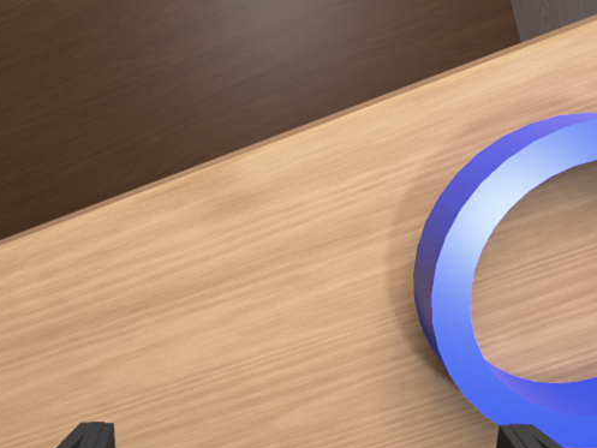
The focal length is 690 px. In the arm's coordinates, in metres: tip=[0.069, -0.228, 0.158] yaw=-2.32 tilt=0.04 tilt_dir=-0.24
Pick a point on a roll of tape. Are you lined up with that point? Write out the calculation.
Roll of tape: pixel (455, 262)
Spot straight below the gripper: (281, 268)
Error right in the image ≈ 0.048 m
Error up in the image ≈ 0.009 m
Image right, in the arm's axes = (cos(yaw), sin(yaw)) = (cos(-2.32), sin(-2.32)) = (-0.681, -0.732)
Image up, in the arm's axes = (-sin(yaw), cos(yaw)) = (0.732, -0.681)
Move = error right × image right + error up × image up = 0.048 × (-0.681, -0.732) + 0.009 × (0.732, -0.681) = (-0.026, -0.041) m
Target = tip + move = (0.069, -0.228) + (-0.026, -0.041) = (0.043, -0.269) m
Length of the move = √((-0.026)² + (-0.041)²) = 0.049 m
Lined up (within 0.02 m)? 0.049 ≥ 0.02, so no
